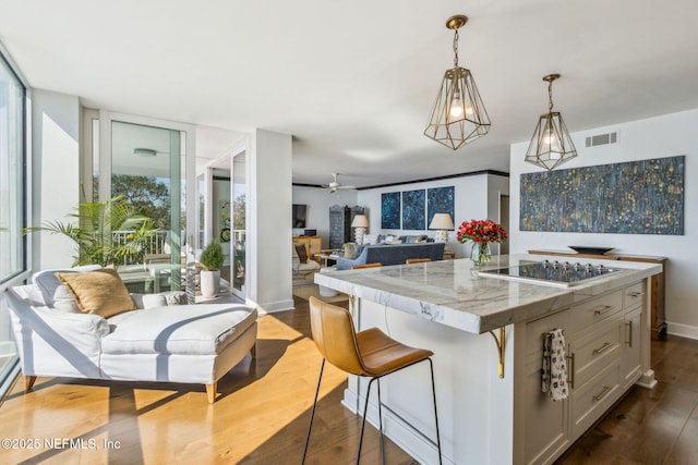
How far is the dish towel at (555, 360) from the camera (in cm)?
147.3
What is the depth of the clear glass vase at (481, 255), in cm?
253.5
